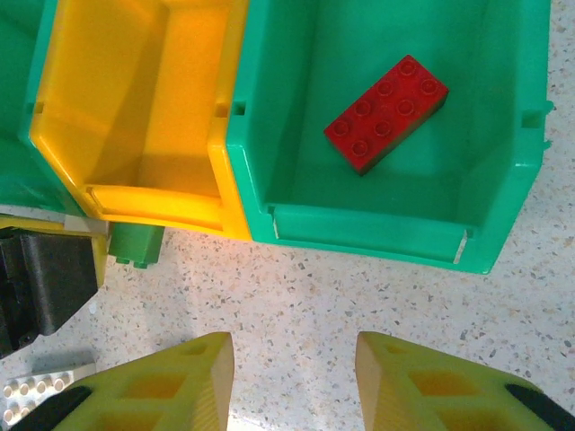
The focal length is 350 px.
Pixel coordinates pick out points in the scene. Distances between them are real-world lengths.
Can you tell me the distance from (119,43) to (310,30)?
126 mm

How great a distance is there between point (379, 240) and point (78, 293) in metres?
0.18

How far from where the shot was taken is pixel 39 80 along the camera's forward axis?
196 mm

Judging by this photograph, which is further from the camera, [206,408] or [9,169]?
[9,169]

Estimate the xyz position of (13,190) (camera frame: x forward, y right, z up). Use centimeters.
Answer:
(25.0, -19.8, 2.0)

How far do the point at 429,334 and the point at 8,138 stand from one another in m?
0.34

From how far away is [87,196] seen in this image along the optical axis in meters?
0.22

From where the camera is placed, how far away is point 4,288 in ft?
0.58

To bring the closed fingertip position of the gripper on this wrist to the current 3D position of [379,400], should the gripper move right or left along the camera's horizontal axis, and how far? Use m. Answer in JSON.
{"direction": "right", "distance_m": 0.017}

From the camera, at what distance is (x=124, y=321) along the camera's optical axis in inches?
10.04

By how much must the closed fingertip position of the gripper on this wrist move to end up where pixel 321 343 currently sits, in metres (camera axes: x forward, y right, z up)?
(0.119, 0.018, -0.040)

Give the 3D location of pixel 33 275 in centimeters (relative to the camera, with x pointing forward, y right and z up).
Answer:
(18.3, -13.4, -3.0)

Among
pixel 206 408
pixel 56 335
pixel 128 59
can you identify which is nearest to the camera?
pixel 206 408

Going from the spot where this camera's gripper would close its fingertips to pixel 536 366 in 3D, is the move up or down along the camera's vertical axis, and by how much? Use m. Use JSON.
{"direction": "down", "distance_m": 0.041}

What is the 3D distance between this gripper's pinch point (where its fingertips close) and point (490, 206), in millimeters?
99

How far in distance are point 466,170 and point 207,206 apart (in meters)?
0.14

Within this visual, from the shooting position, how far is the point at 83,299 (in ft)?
0.69

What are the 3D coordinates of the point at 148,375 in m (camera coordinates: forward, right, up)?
(0.070, -0.028, -0.032)

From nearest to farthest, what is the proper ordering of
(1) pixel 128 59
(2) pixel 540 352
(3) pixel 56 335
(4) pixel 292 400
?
(2) pixel 540 352
(4) pixel 292 400
(1) pixel 128 59
(3) pixel 56 335

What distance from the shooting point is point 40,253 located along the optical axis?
0.18 meters

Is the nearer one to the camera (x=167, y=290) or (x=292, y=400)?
(x=292, y=400)

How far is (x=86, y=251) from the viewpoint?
208 mm

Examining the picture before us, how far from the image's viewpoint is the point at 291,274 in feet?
0.73

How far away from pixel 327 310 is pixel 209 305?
0.263 feet

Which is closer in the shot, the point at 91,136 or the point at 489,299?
the point at 489,299

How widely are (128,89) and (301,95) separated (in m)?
0.12

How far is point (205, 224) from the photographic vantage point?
205 millimetres
